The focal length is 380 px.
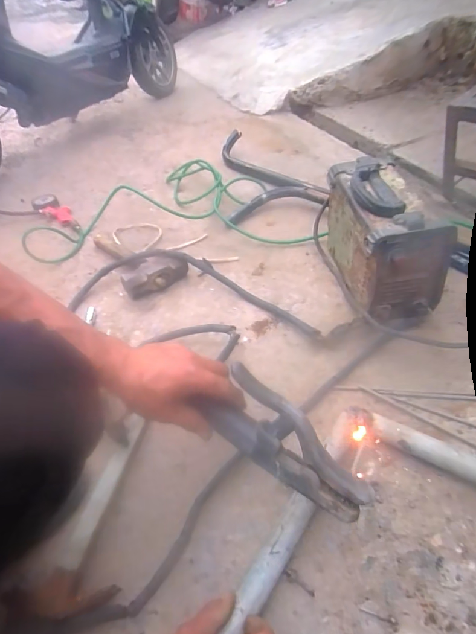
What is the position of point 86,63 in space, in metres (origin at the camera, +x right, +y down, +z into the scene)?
(-0.631, -1.057, 1.570)

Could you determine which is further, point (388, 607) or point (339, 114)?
point (339, 114)

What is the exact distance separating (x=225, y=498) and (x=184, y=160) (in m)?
1.218

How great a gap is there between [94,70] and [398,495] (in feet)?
6.088

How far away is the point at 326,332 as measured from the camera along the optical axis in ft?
2.266

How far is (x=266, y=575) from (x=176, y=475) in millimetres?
177

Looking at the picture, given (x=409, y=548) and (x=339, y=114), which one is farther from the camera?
(x=339, y=114)

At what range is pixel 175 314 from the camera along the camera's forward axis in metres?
0.788

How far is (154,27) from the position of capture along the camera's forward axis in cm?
191.0

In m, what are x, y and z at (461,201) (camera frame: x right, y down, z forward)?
(0.603, -0.313, 1.016)

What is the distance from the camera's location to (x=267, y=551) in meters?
0.428

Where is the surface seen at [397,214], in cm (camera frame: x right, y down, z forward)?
(25.7, -16.7, 60.8)

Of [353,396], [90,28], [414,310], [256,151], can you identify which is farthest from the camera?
[90,28]

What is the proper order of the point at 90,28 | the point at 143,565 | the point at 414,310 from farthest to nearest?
the point at 90,28, the point at 414,310, the point at 143,565

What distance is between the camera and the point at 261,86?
1762 mm

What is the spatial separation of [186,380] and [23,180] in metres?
1.417

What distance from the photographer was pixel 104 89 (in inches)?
58.23

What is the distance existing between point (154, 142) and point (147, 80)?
0.658 meters

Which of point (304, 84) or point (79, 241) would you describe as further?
point (304, 84)

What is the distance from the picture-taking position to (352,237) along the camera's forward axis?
69.7 centimetres

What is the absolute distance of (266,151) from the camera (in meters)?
1.373

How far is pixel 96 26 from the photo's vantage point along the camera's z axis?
1711mm

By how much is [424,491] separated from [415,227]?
1.244 ft
